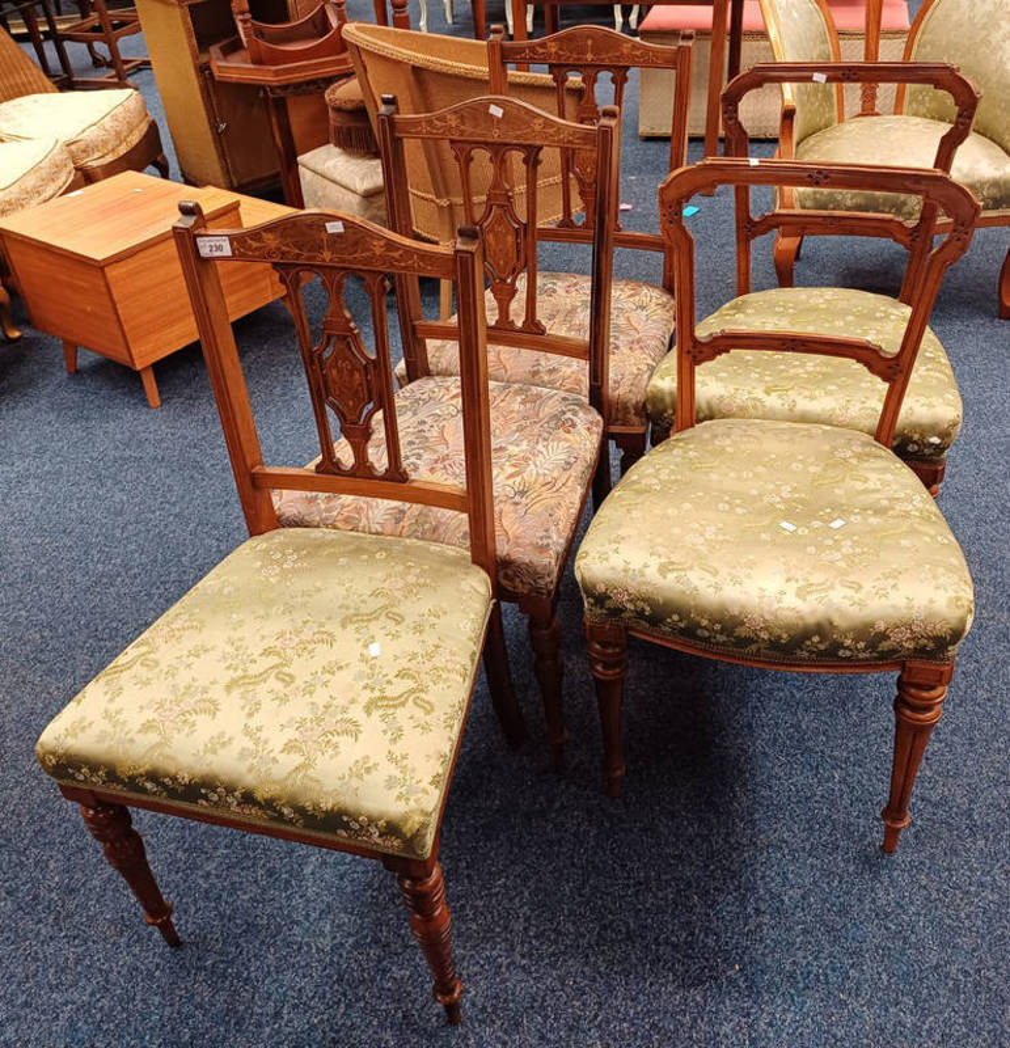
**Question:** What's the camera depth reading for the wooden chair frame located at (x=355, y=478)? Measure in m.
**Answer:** 1.69

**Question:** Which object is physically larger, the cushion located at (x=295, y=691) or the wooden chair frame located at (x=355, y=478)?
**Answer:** wooden chair frame

